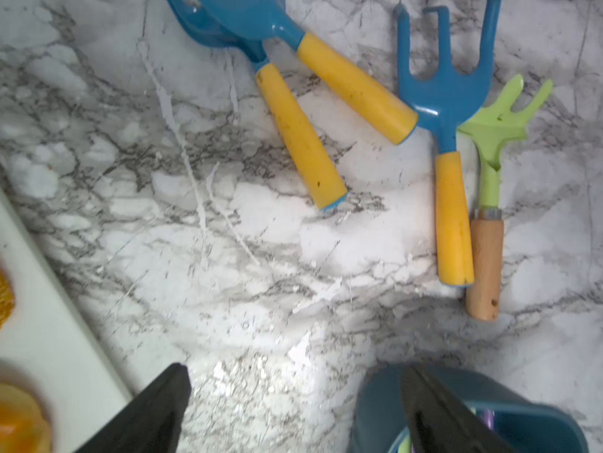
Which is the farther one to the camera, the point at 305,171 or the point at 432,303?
the point at 432,303

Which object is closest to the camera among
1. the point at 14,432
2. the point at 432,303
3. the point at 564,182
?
the point at 14,432

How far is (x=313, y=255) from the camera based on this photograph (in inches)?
7.99

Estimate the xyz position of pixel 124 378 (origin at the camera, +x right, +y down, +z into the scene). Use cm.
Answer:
(-13.1, 10.5, 17.9)

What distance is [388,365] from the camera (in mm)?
222

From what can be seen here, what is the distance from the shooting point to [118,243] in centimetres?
17.3

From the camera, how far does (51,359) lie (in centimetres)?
16.5

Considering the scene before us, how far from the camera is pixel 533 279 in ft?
0.81

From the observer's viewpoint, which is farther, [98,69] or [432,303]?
[432,303]

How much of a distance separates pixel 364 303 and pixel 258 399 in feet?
0.37

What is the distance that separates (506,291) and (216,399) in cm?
27.0

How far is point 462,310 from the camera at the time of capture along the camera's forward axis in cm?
23.4

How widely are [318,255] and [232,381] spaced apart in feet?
0.38

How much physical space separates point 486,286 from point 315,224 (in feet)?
0.48

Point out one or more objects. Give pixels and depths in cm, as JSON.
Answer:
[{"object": "wooden handle", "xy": [486, 254], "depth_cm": 21.1}]

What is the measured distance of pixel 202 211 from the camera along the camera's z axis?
18.4cm

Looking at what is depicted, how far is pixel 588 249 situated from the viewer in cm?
25.8

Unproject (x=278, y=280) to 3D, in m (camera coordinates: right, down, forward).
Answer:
(-0.018, 0.040, 0.198)
